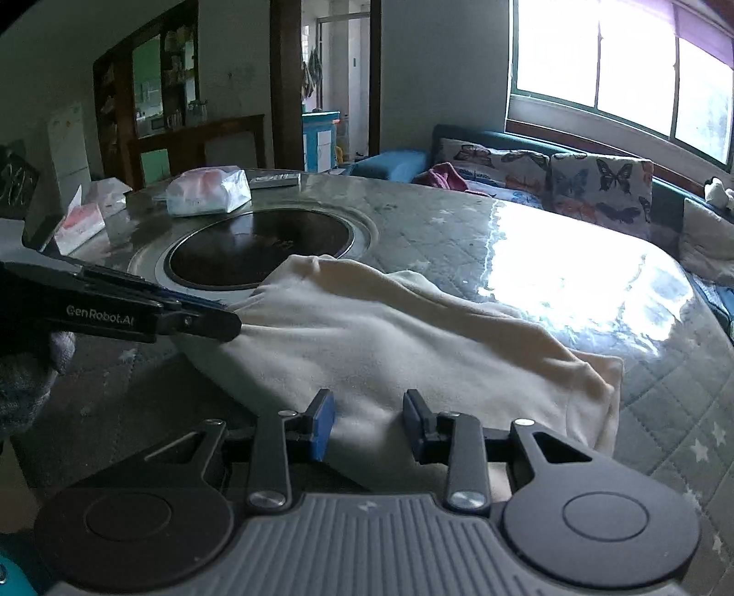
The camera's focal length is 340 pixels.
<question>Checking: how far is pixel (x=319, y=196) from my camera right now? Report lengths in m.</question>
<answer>around 0.554 metres</answer>
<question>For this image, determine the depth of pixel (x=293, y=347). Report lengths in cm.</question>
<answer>around 19.9 centimetres</answer>
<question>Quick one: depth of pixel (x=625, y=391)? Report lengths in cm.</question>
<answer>around 19.8 centimetres</answer>
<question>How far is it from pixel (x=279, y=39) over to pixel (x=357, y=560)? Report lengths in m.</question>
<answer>around 2.853 metres</answer>
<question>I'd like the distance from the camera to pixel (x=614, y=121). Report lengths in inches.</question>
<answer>around 68.4 inches</answer>
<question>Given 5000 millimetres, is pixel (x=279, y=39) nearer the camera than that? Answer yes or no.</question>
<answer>yes</answer>
